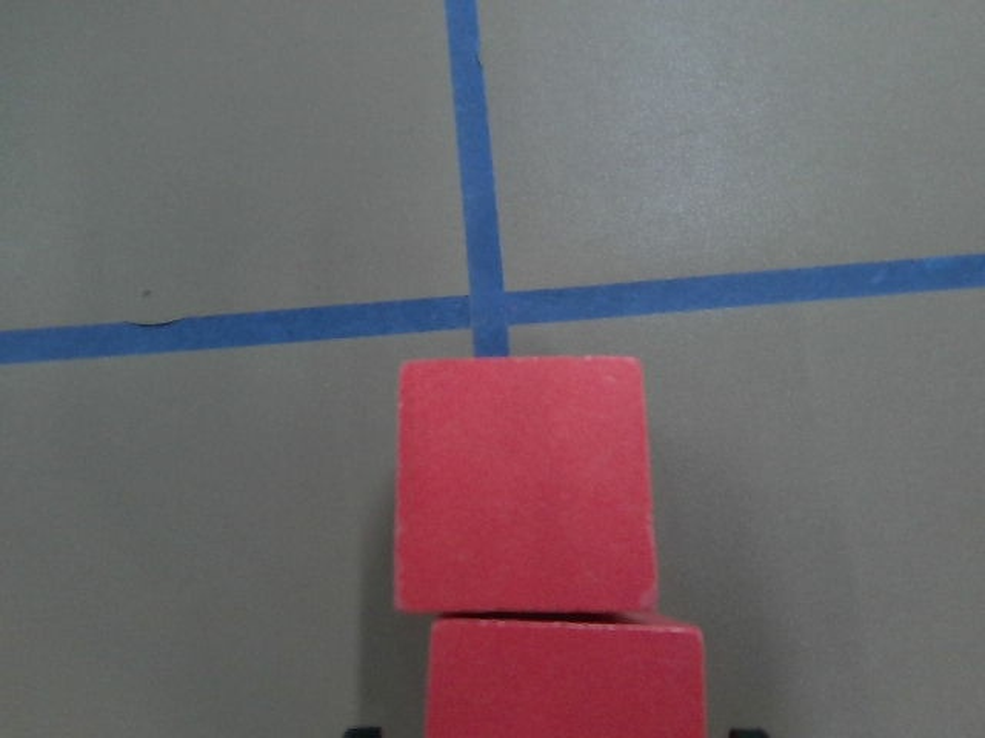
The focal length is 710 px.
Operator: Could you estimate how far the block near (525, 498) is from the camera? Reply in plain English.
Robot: Depth: 13.9 cm.
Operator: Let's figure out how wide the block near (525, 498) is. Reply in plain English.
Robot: roughly 5.0 cm
